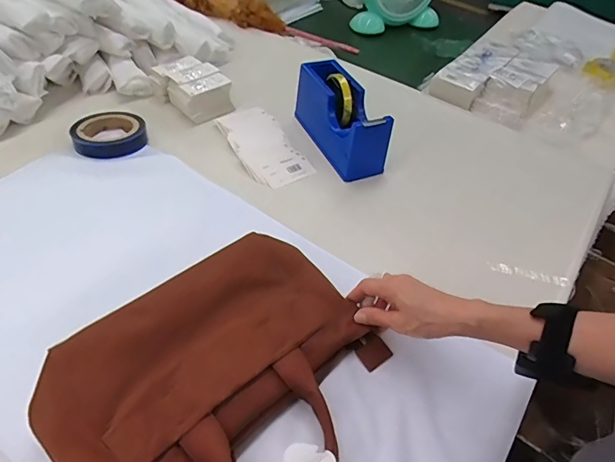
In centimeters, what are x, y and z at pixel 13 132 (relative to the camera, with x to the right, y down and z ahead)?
(-48.2, -16.2, 72.2)

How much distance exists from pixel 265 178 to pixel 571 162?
23.46 inches

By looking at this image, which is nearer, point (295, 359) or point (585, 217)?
point (295, 359)

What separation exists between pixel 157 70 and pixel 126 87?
65 millimetres

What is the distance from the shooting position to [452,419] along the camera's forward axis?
0.450m

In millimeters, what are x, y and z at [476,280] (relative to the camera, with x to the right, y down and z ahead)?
(296, 87, 773)

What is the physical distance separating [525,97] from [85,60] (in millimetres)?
847

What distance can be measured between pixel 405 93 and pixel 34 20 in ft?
2.202

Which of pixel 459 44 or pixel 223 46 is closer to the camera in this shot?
pixel 223 46

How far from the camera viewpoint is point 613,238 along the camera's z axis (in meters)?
1.135

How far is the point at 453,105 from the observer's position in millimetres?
878

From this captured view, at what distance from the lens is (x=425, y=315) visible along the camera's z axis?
1.424ft

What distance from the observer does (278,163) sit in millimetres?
718

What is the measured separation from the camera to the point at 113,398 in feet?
1.244

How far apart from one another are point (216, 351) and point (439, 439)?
9.48 inches

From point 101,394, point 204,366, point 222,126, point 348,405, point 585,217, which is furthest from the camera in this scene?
point 585,217

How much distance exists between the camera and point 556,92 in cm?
90.1

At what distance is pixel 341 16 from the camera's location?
1268 millimetres

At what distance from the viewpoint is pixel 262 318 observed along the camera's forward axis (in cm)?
46.4

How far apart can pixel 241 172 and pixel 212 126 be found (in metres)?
0.133

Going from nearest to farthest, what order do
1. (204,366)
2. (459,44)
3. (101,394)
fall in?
(101,394) < (204,366) < (459,44)

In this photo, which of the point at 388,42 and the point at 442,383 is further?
the point at 388,42

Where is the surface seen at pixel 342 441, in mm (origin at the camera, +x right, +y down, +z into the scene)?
(34, 207, 433)
